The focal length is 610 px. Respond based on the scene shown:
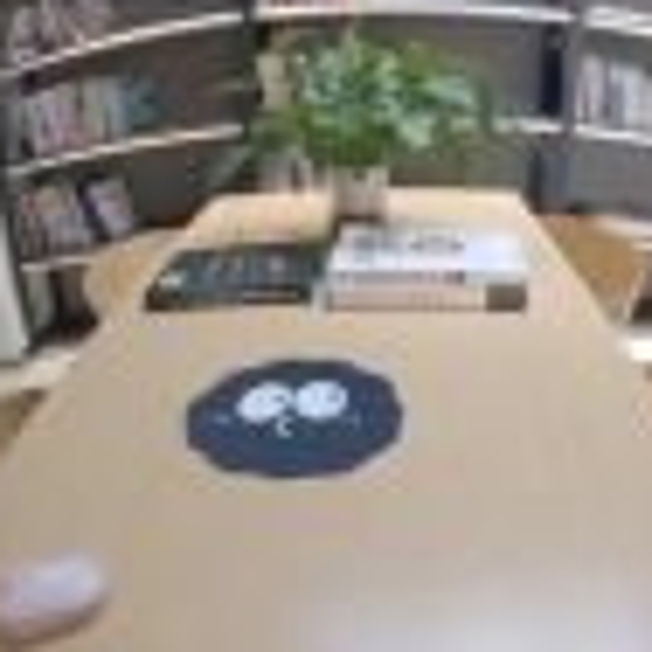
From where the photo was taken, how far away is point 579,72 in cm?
189.6

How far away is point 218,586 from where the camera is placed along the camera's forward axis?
0.412 meters

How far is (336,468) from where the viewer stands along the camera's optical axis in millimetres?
522

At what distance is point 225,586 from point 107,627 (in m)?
0.097

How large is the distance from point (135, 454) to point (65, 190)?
218.4 cm

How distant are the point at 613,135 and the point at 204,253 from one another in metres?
1.719

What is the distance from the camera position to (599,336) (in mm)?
719

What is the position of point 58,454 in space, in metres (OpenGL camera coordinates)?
(-0.283, -0.117, -0.576)

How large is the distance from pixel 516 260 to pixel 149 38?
1.881 m

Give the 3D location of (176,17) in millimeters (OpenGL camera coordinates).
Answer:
(-677, 1281, -2205)

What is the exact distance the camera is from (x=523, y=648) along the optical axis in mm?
337

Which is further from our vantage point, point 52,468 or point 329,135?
point 329,135

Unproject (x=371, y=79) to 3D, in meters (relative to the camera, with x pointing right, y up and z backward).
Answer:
(0.054, 0.405, -0.936)

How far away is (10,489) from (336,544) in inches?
13.48

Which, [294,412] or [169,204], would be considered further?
[169,204]

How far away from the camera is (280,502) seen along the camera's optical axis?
1.599ft

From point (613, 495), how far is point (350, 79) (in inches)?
29.89

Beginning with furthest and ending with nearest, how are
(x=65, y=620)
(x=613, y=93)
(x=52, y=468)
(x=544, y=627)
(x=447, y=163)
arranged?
1. (x=613, y=93)
2. (x=447, y=163)
3. (x=52, y=468)
4. (x=65, y=620)
5. (x=544, y=627)

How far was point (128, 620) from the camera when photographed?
0.386m

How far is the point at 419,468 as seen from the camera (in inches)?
20.24

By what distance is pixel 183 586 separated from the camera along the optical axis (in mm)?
414

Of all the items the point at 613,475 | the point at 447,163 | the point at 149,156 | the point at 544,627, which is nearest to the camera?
the point at 544,627
